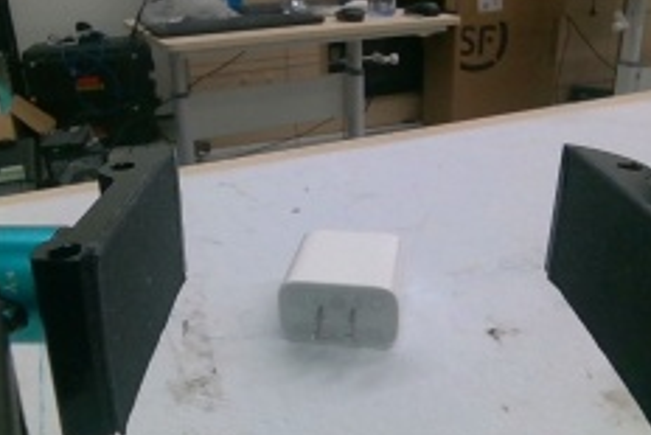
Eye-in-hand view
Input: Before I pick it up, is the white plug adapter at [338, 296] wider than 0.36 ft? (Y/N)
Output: N.
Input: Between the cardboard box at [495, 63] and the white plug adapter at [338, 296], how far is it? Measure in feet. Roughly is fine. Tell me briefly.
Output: About 9 ft.
